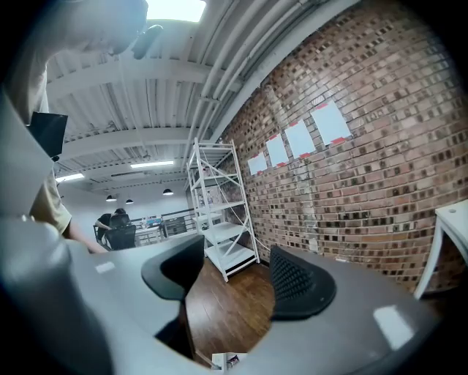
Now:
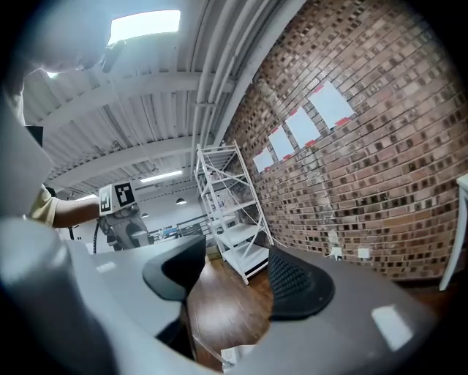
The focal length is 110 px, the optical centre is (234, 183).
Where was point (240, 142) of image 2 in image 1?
[238, 142]
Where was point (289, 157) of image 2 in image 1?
[283, 165]
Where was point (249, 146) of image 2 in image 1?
[246, 147]
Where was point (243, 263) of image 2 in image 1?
[224, 260]
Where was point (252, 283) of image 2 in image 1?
[231, 281]
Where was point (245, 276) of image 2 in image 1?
[225, 274]
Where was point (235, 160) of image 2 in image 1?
[229, 159]
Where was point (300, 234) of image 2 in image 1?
[283, 239]
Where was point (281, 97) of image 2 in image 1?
[285, 107]
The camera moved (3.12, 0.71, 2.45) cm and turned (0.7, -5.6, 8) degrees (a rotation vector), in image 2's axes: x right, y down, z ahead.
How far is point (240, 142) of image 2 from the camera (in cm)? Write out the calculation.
In image 1: (238, 142)
Lens distortion: small
Corrected for the turn = (238, 142) rotated by (-0.7, 5.6, -8) degrees = (243, 142)
Disparity in x = 243 - 240 = 3 px, too small to triangulate
Depth ≈ 158.8 cm
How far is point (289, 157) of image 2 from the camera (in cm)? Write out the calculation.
In image 1: (283, 165)
Lens distortion: small
Corrected for the turn = (283, 165) rotated by (-0.7, 5.6, -8) degrees = (293, 158)
Disparity in x = 293 - 289 = 4 px, too small to triangulate
Depth ≈ 95.6 cm
